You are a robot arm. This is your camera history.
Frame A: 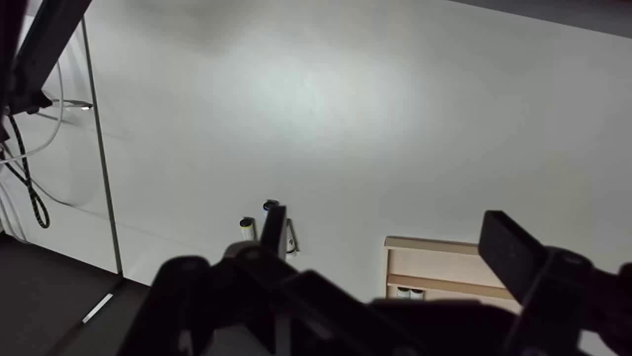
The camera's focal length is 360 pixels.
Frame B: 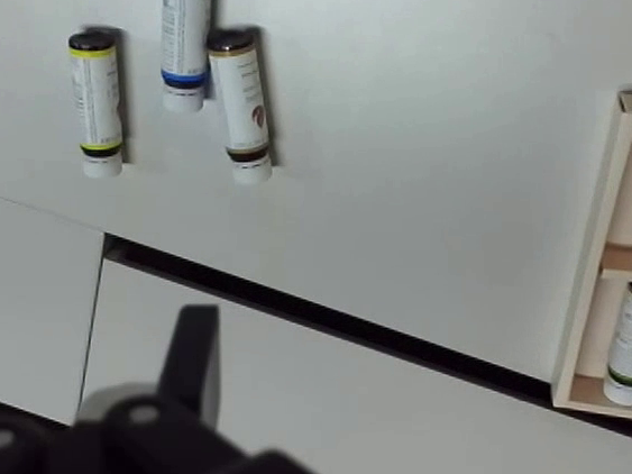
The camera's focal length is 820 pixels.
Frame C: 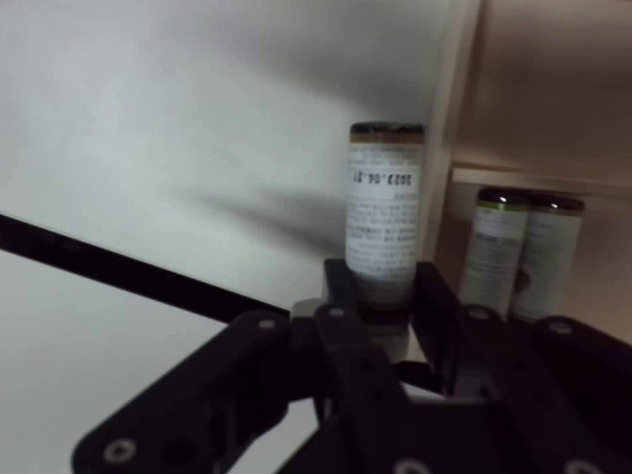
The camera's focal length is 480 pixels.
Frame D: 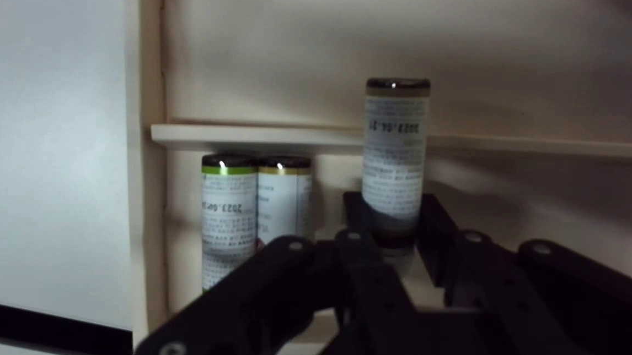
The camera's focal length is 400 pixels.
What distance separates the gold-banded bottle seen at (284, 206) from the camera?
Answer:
It's about 16.8 cm away.
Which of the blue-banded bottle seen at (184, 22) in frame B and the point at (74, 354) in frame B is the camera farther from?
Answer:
It would be the point at (74, 354) in frame B.
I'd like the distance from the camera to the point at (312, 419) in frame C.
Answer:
Maybe 26.5 cm.
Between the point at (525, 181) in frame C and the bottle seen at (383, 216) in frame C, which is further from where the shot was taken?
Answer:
The point at (525, 181) in frame C is more distant.
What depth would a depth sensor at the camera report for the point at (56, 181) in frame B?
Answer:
Close to 49.1 cm.
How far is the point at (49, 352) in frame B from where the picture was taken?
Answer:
I'd say 56.1 cm.
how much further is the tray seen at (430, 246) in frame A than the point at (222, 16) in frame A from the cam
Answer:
Around 8.9 cm, I think.
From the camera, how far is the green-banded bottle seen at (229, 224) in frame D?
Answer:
Estimated at 16.4 cm.
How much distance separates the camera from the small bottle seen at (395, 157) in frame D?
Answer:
Around 15.0 cm.
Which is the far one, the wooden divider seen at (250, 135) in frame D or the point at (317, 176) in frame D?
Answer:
Looks like the point at (317, 176) in frame D.
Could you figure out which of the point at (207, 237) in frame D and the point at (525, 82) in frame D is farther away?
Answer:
It's the point at (525, 82) in frame D.
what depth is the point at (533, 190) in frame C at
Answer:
It's roughly 22.5 cm from the lens.
